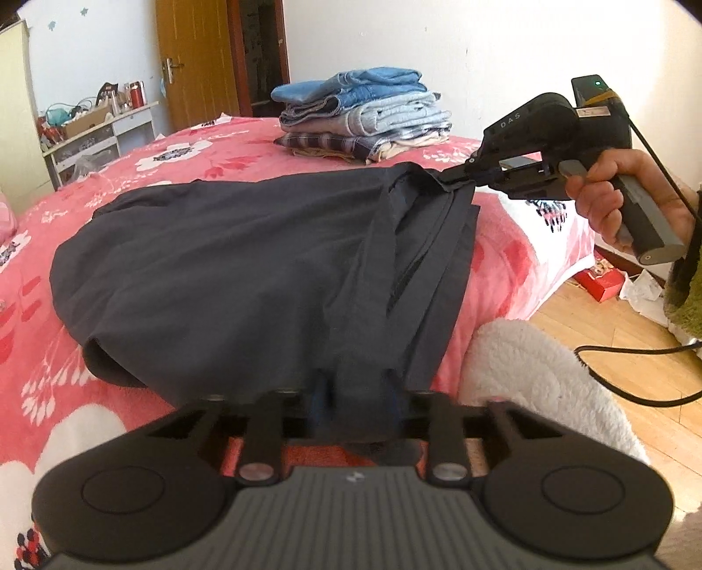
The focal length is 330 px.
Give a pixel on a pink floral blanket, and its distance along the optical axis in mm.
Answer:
(175, 175), 559 mm

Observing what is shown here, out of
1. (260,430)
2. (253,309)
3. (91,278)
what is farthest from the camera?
(91,278)

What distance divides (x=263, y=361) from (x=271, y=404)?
0.262 feet

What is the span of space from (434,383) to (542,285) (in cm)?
24.4

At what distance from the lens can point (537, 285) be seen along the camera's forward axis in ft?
1.071

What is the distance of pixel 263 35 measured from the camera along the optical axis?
2.197 meters

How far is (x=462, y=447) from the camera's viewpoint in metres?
0.069

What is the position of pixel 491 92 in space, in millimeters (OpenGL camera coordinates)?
(566, 859, -1057)

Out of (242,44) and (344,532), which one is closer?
(344,532)

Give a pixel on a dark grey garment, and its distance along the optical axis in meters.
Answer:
[228, 262], 0.233 meters

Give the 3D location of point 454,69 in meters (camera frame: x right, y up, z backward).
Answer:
(0.431, 0.992, -1.097)

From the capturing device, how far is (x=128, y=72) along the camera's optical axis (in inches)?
59.02

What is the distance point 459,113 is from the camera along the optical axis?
121.5 cm

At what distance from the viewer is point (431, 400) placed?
0.313 feet

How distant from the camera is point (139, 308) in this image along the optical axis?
185 mm

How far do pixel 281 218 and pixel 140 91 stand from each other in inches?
88.44

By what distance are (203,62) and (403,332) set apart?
2.632 meters

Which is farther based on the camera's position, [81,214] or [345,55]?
[345,55]

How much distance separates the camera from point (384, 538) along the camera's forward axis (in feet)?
0.141
